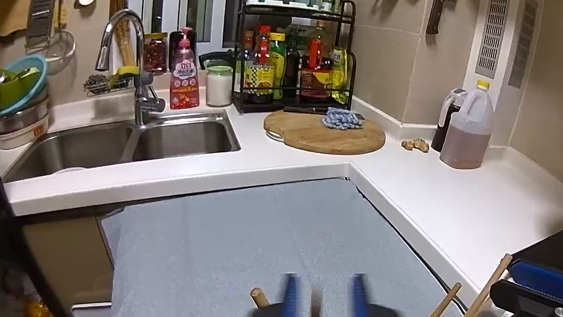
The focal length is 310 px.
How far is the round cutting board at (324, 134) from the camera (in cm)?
85.3
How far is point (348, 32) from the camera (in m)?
1.02
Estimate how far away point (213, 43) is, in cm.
100.9
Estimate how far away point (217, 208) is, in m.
0.57
